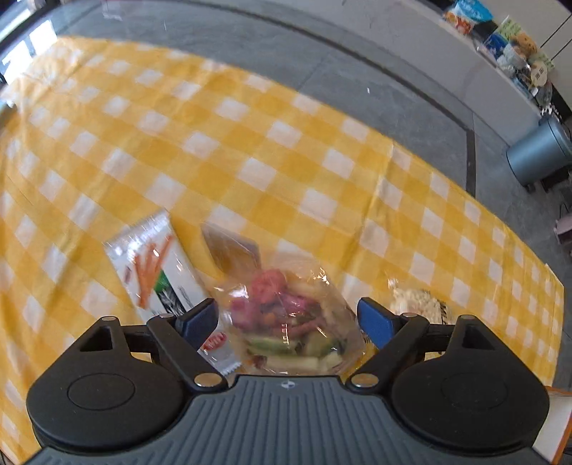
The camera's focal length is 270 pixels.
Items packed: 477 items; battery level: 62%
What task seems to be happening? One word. Grasping
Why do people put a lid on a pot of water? A lid traps heat so the water boils faster.
Which is at less depth: point 231,229 or point 348,122? point 231,229
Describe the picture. A black gripper is over a clear bag of colourful items on a yellow and white checked cloth, with a packet lying nearby.
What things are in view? A yellow checked cloth, a packet with sticks pictured on it, a clear bag of colourful items, a small pale item, and black gripper parts are in view.
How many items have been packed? 477 items have been packed.
